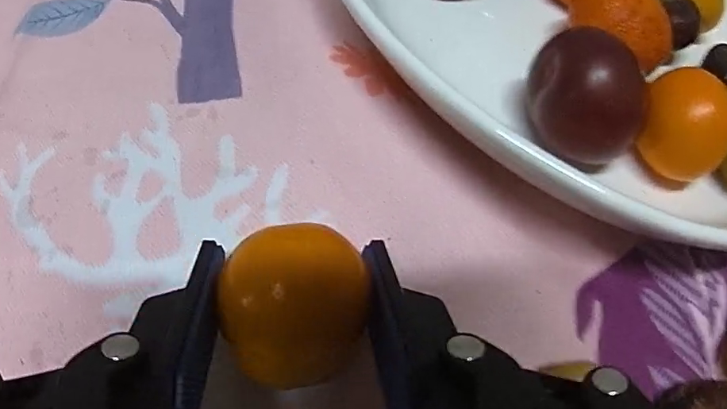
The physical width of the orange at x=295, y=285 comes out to 3.3 cm.
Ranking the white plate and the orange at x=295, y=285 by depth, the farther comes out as the white plate.
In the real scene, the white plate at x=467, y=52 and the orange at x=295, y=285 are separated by 11.8 cm, point to point.
